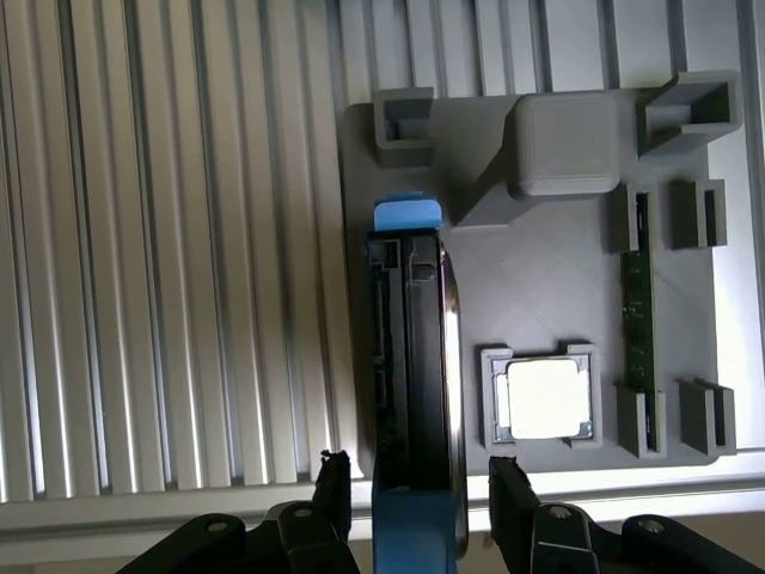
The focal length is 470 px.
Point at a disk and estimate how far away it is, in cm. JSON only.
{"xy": [412, 347], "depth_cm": 12.0}
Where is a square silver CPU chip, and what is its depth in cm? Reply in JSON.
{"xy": [548, 400], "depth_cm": 25.3}
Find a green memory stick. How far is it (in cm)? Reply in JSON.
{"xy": [638, 310], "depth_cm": 25.0}
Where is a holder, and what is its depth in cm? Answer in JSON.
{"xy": [538, 269], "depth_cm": 26.3}
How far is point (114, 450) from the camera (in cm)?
27.9
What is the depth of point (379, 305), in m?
0.121
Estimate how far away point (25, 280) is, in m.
0.278
